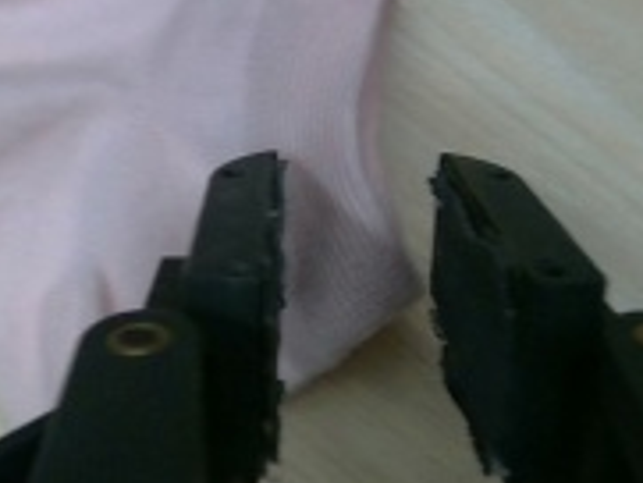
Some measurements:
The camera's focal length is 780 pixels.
What is the true 3D distance from pixel (23, 118) to pixel (264, 314)? Write numbers in words. Answer: eight centimetres
what is distance of pixel (97, 250) to the camera
Write numbers in words. Answer: twelve centimetres
Tell me the distance from the viewpoint to pixel (15, 47). Write numbers in words. Answer: thirteen centimetres
Looking at this photo, what's the depth of pixel (264, 314)? Write numbers in words. Answer: seven centimetres
